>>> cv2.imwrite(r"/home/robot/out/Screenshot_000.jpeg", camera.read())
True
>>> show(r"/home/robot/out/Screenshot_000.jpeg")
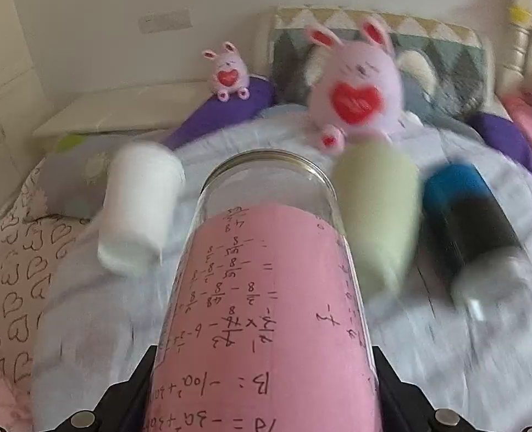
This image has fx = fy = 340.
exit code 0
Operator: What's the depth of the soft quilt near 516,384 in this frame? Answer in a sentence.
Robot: I'd estimate 16.1 centimetres.
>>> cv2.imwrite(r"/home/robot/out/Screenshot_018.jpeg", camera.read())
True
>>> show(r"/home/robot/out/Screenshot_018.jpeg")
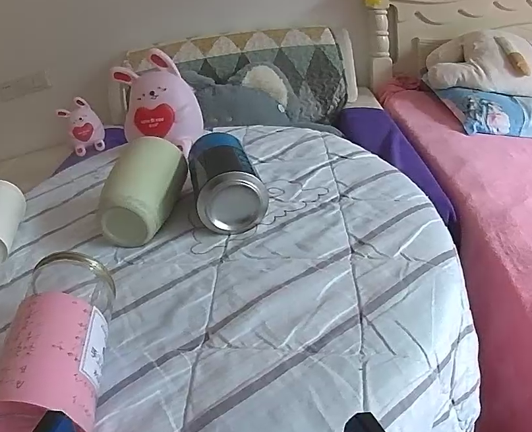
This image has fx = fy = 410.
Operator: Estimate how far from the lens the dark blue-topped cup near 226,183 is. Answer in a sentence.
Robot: The camera is 35.3 centimetres from the dark blue-topped cup near 226,183.
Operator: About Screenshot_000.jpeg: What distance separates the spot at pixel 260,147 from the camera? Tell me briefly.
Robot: Maybe 39.9 centimetres.
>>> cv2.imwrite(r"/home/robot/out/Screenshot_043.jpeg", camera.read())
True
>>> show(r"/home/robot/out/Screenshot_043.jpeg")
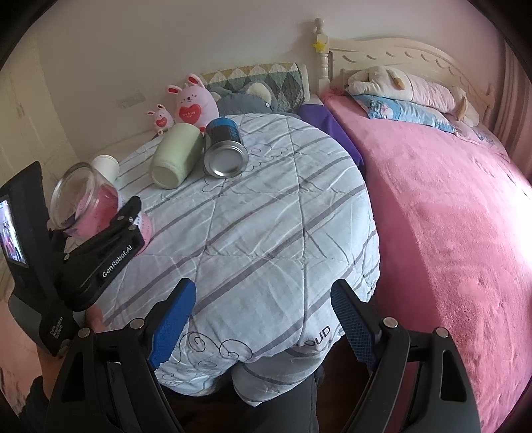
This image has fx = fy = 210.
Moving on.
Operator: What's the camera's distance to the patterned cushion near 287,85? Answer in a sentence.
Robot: The depth is 89.6 centimetres.
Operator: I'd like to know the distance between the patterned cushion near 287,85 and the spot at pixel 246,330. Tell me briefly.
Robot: Looks like 113.7 centimetres.
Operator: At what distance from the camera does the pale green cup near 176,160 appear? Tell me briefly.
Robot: Roughly 28.3 centimetres from the viewpoint.
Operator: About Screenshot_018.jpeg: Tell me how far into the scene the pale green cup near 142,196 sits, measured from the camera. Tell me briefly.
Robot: Roughly 36.6 centimetres from the viewpoint.
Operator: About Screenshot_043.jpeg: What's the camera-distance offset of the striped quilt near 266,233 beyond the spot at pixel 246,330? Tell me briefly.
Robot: Estimated 6.1 centimetres.
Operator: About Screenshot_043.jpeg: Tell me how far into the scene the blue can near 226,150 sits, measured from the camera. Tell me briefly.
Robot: Around 27.0 centimetres.
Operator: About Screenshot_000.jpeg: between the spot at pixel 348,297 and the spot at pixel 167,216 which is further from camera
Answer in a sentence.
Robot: The spot at pixel 167,216 is the more distant one.
